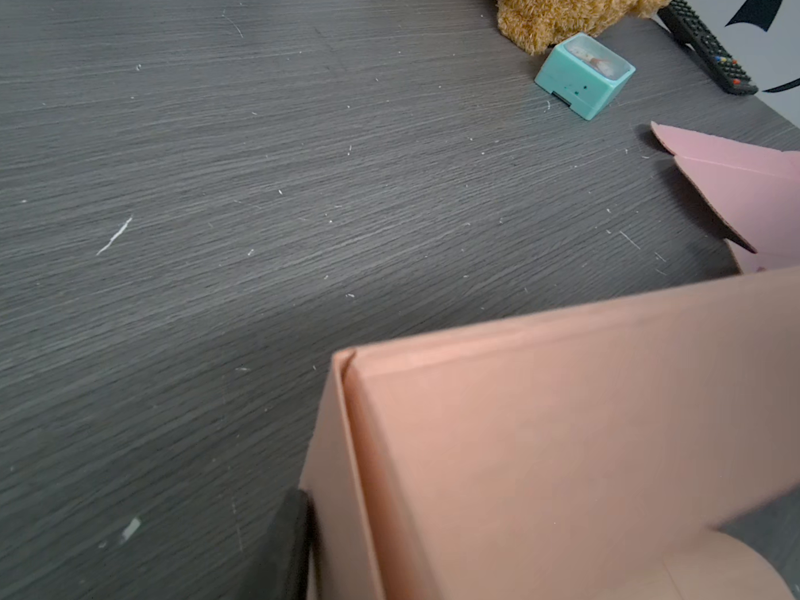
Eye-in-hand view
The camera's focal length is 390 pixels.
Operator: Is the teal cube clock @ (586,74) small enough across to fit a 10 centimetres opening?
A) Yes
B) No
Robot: A
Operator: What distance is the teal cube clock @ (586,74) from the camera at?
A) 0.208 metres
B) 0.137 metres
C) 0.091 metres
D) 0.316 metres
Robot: D
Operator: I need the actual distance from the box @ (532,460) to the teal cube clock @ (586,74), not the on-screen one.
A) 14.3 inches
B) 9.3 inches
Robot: A
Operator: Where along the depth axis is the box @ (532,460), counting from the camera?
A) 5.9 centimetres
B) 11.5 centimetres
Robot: A
